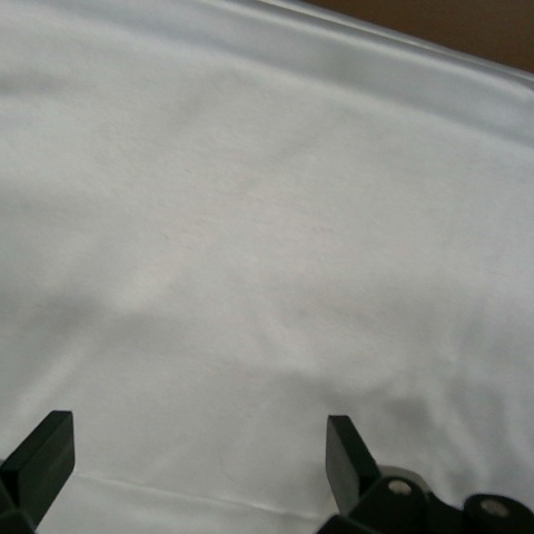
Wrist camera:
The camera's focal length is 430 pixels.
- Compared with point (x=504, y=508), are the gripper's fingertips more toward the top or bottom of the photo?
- top
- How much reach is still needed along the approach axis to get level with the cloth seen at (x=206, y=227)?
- 14.0 cm
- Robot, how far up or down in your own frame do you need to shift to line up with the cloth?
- up by 8.1 cm
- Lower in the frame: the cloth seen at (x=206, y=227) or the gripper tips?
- the gripper tips
